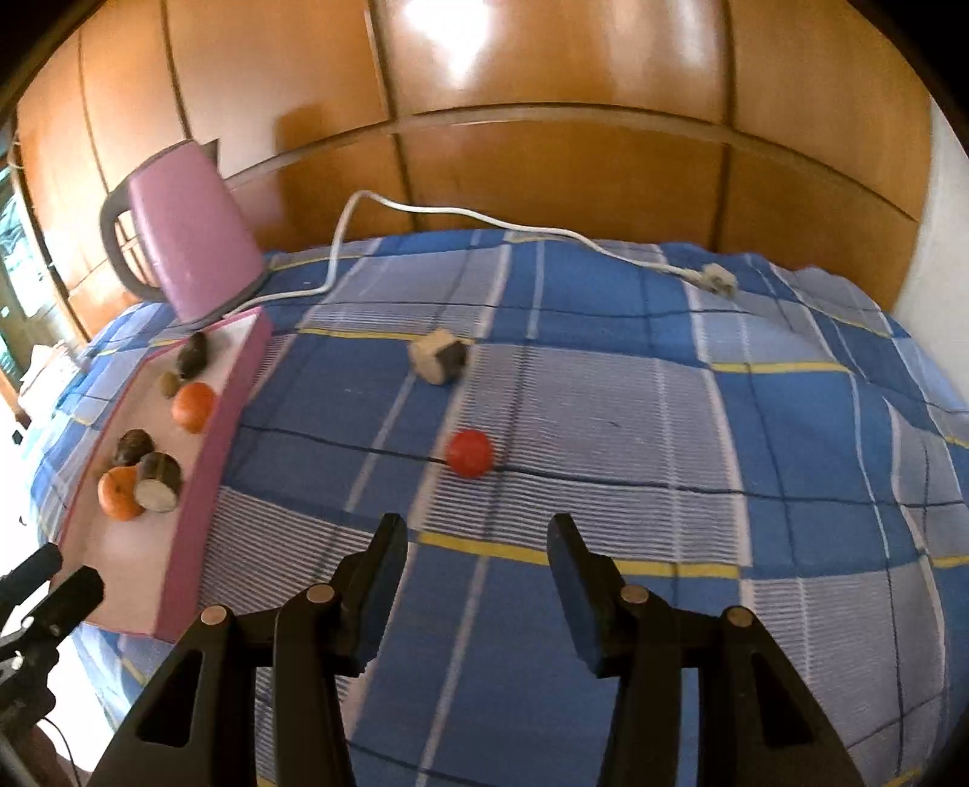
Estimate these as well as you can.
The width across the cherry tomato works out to 0.9 inches.
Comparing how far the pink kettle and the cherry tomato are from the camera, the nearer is the cherry tomato.
